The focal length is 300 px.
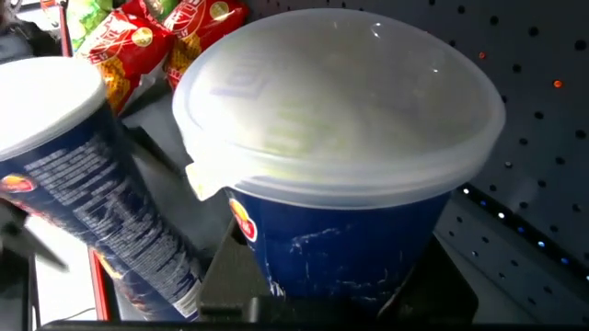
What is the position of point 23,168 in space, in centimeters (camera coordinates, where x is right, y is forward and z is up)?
(-9.9, 11.0, -0.1)

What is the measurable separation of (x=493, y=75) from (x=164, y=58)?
44.4 cm

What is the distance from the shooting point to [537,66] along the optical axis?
0.630 feet

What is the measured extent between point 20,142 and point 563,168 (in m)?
0.295

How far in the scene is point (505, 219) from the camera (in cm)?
24.2

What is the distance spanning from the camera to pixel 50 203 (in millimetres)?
124

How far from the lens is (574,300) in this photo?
217mm

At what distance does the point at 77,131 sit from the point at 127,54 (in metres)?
0.395

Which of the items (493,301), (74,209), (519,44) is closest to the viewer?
(74,209)

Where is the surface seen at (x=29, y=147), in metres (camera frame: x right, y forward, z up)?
(-0.094, 0.107, 0.006)

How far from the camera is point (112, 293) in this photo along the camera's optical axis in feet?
0.898

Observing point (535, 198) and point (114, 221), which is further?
point (535, 198)

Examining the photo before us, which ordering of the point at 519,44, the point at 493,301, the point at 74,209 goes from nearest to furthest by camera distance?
the point at 74,209, the point at 519,44, the point at 493,301

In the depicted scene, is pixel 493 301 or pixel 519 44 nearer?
pixel 519 44

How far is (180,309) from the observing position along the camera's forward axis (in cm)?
22.6

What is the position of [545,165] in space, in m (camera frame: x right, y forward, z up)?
(0.178, 0.211, -0.001)

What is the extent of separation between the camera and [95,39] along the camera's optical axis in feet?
1.457

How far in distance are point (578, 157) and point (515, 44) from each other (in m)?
0.084

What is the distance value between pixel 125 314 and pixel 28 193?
0.630ft

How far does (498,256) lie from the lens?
252 millimetres

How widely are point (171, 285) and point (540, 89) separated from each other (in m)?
0.277

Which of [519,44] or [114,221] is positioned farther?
[519,44]

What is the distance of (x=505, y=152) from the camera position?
231 mm
